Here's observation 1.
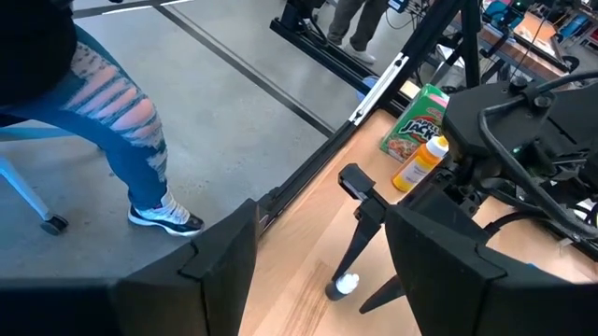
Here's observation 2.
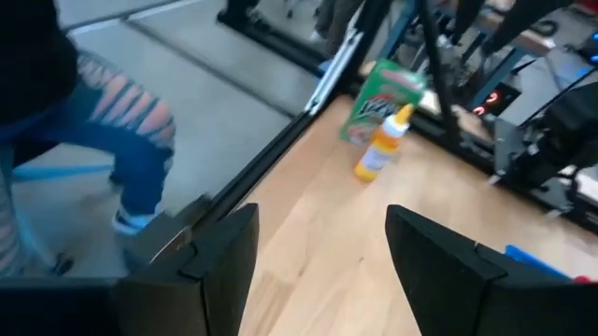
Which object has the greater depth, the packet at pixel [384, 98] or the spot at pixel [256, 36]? The spot at pixel [256, 36].
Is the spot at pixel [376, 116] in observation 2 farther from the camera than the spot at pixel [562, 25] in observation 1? No.
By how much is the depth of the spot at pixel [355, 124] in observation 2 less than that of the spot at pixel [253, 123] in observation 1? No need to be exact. 124 cm.
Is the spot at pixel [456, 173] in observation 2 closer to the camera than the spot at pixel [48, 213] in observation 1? Yes.
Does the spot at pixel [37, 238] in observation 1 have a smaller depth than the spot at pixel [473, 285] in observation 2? No.
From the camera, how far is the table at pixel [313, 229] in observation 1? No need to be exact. Around 37 cm.
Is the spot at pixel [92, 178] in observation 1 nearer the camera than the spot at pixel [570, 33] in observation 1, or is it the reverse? The spot at pixel [92, 178] in observation 1.
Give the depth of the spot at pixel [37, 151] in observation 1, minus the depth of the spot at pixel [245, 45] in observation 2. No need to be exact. -109 cm.
